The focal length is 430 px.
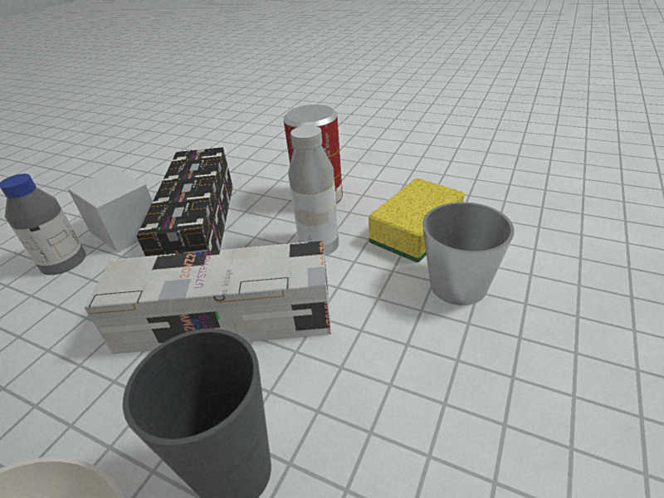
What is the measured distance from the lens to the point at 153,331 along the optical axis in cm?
38.6

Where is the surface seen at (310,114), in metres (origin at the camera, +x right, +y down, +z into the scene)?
(-0.026, -0.162, 0.515)

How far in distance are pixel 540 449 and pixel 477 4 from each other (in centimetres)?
169.8

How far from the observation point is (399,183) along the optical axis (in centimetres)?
61.2

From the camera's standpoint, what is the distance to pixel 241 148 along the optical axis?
0.74 meters

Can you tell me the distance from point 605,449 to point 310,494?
0.21 m

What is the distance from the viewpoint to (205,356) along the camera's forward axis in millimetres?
276

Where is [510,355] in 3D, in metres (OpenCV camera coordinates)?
(0.154, 0.092, 0.369)

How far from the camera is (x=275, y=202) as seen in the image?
59.6 cm

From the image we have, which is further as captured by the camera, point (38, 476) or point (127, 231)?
point (127, 231)

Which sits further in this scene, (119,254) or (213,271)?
(119,254)

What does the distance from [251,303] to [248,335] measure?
1.68 inches

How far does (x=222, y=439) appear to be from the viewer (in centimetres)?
22.1

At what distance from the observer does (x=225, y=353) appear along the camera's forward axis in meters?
0.27

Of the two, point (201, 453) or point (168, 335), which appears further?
point (168, 335)

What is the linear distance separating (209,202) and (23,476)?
29.9 cm

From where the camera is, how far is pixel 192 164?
561 mm
